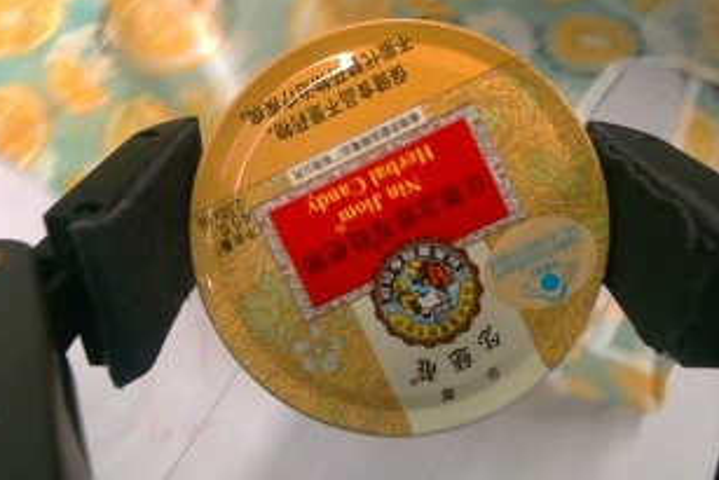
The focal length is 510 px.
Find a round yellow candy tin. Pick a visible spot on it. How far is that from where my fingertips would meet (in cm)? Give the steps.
Where the fingertips would meet: at (378, 177), depth ≈ 10.8 cm
Round yellow candy tin: at (399, 204), depth ≈ 7.9 cm
Ahead = object depth - fingertip depth = 7.9 - 10.8 = -2.9 cm
Right of the fingertips ≈ 0.2 cm
Down from the fingertips ≈ 0.6 cm
Total distance = sqrt(ahead^2 + right^2 + down^2) = sqrt((-2.9)^2 + 0.2^2 + 0.6^2) = 3.0 cm
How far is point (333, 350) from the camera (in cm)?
8.0
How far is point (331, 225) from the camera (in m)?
0.08
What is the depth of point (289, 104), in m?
0.08
